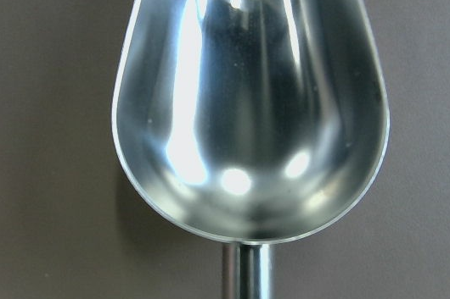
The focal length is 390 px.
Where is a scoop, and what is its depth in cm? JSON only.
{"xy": [250, 113], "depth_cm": 15.5}
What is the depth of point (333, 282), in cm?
17.9
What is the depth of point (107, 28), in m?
0.180
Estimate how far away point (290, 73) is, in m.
0.156
